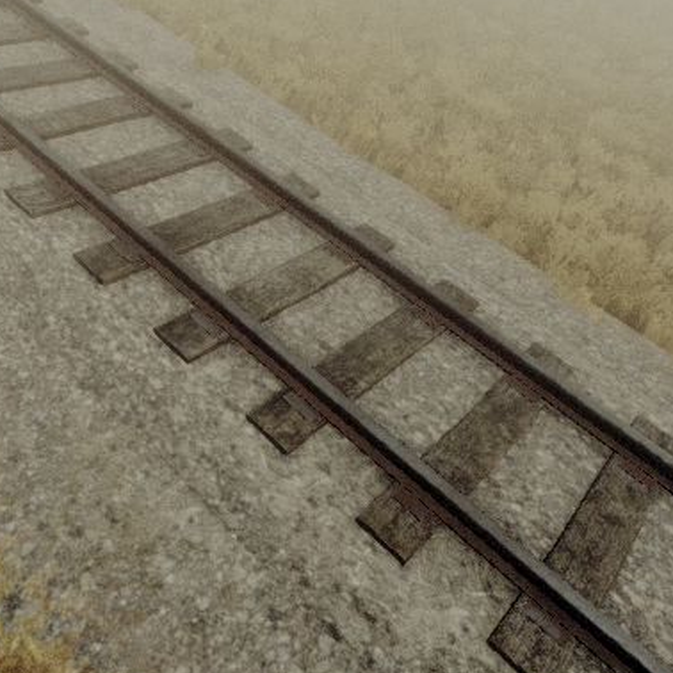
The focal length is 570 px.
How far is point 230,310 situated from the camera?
415 centimetres

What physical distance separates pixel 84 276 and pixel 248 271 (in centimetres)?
129

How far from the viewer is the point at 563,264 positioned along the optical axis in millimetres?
6877

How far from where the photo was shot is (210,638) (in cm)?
291

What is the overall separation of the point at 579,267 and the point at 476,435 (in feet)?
12.8

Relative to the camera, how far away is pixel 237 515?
3389 mm

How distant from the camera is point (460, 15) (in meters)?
13.1

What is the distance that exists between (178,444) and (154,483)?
0.30 m

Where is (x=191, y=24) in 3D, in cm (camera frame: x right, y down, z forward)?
(-229, -484, 927)

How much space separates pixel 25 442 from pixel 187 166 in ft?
10.7

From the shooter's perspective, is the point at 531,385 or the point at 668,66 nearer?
the point at 531,385

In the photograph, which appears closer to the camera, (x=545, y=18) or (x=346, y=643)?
(x=346, y=643)

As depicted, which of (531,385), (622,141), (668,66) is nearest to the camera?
(531,385)

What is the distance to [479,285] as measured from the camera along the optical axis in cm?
563

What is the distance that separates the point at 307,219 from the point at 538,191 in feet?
12.6

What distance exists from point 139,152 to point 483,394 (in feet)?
13.3

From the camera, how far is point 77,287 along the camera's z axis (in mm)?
4278

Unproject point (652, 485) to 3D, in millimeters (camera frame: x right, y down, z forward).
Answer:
(2287, 1093, 4145)

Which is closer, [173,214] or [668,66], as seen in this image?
[173,214]

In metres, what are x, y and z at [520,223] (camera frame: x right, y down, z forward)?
(2.42, -1.46, 7.78)

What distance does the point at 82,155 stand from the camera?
18.0 feet

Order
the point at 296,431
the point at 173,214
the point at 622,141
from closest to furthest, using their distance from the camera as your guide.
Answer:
the point at 296,431, the point at 173,214, the point at 622,141

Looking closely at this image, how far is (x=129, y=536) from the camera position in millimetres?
3185
